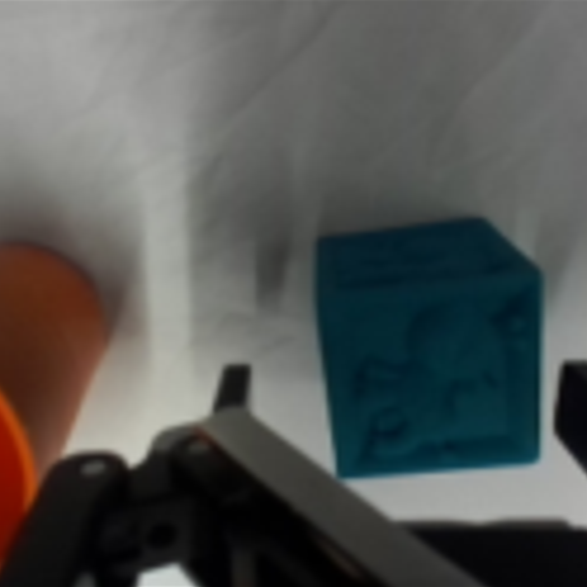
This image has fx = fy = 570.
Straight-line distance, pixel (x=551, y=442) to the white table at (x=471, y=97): 5.0in.
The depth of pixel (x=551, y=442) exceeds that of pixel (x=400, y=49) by 1.6in.
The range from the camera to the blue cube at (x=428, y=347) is 5.6in.
